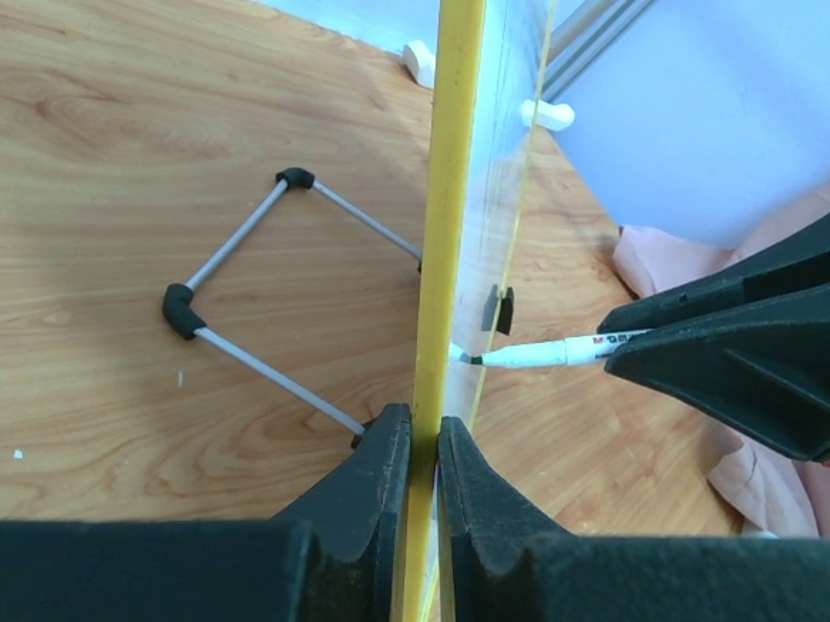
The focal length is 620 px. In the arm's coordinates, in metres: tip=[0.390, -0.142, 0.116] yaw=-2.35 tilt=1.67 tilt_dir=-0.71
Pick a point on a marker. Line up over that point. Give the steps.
Marker: at (577, 349)
Where the gripper would land: (231, 583)
Offset right in the image ~ 0.058 m
Offset up in the image ~ 0.057 m
Image right, in the arm's axes = (cos(yaw), sin(yaw)) = (cos(-2.35), sin(-2.35)) = (-0.703, -0.711)
Image up, in the arm's axes = (-sin(yaw), cos(yaw)) = (0.711, -0.703)
Move = offset right * image right + offset up * image up = 0.058 * (-0.703, -0.711) + 0.057 * (0.711, -0.703) = (0.000, -0.081) m
Goal = tip + move = (0.390, -0.142) + (0.000, -0.081) = (0.390, -0.223) m
Distance to move = sqrt(0.000**2 + (-0.081)**2) = 0.081 m
Lined up before the move (within 0.02 m)? 0.081 >= 0.02, so no
